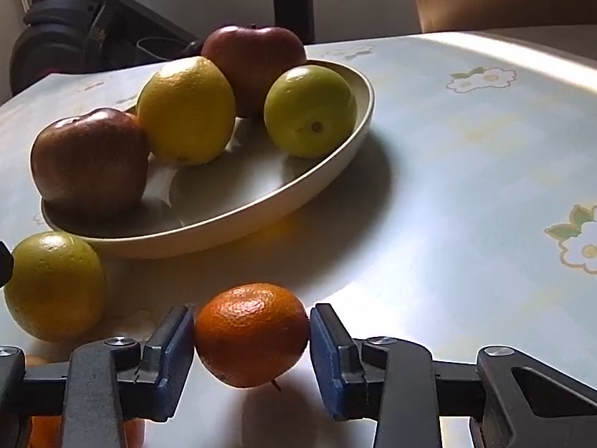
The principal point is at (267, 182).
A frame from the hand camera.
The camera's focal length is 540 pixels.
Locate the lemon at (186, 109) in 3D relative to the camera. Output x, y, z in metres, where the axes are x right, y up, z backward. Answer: -0.036, 0.046, -0.286
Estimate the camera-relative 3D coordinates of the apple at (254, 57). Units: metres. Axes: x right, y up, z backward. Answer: 0.000, 0.082, -0.316
